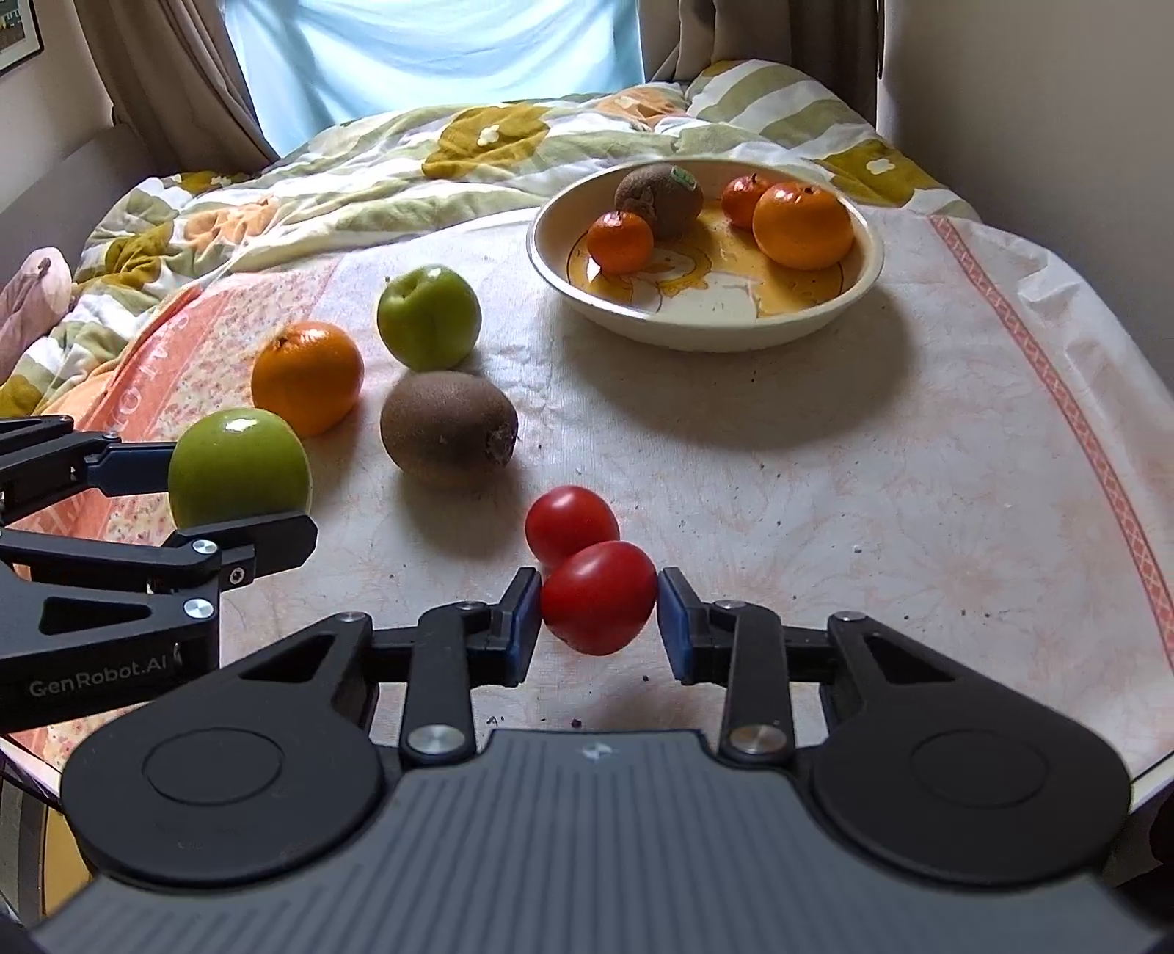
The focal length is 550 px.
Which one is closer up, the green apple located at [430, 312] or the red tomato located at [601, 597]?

the red tomato

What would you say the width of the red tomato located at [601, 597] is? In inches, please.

1.2 inches

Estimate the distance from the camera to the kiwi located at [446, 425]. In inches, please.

8.1 inches

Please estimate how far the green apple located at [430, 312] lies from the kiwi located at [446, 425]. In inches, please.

2.8 inches

